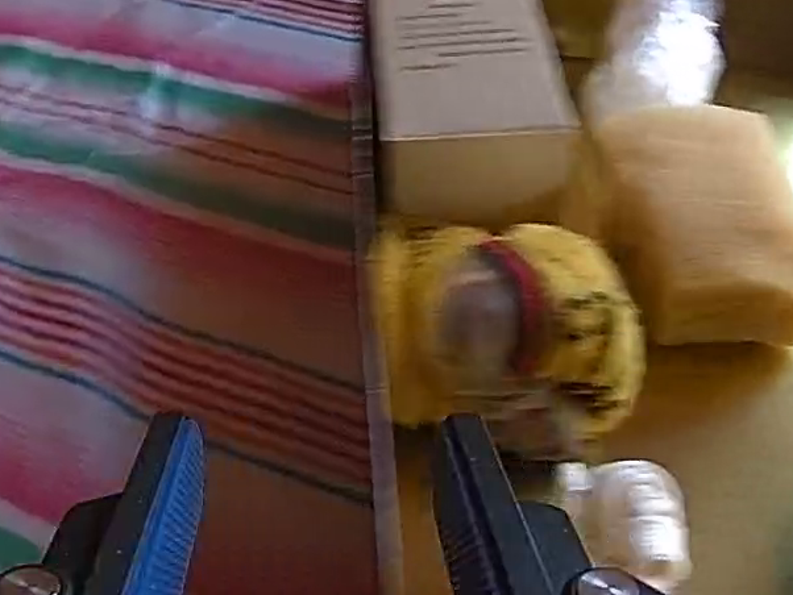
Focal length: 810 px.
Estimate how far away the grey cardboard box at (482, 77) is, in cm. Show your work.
True span: about 5.4 cm
Endpoints: (372, 86), (562, 71)
Span in pixels = sqrt((562 - 372)^2 + (86 - 71)^2) = 191 px
Depth = focal length * true span / span in pixels = 810 * 5.4 / 191 = 22.9 cm
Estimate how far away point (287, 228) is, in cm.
25.9
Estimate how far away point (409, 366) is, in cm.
18.3
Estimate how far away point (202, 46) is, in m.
0.322
